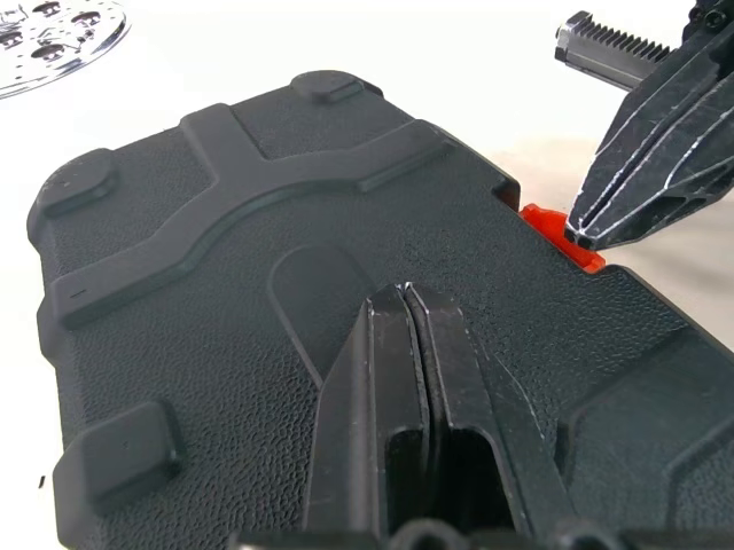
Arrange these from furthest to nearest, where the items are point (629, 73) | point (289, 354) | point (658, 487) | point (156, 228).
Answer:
point (629, 73), point (156, 228), point (289, 354), point (658, 487)

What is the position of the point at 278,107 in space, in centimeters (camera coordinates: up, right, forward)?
(5.9, -3.0, 15.4)

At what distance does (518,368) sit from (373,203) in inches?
2.25

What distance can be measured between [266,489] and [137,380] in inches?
1.44

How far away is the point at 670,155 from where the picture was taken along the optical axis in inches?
3.89

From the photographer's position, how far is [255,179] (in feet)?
0.416

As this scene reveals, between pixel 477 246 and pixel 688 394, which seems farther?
pixel 477 246

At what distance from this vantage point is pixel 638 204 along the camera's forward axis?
10.0cm

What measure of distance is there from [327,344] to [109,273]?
0.058 meters

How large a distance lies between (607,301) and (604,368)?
1.7cm

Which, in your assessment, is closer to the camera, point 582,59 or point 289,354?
point 289,354

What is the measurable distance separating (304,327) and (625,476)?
2.63 inches

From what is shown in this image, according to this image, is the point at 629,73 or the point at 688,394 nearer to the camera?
the point at 688,394

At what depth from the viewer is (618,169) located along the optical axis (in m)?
0.103

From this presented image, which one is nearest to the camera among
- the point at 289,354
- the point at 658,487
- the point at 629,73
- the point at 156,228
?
the point at 658,487

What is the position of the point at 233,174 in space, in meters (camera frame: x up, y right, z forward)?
(0.030, -0.038, 0.129)

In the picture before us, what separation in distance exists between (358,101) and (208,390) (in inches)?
4.22

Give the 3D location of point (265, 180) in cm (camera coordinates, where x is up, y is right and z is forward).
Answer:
(2.7, -2.8, 12.6)

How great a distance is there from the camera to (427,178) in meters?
0.128

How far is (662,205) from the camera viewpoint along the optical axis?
102 millimetres

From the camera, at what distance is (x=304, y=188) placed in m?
0.125

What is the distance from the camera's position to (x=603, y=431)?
0.269 feet

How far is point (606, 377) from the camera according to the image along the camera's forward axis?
89 mm
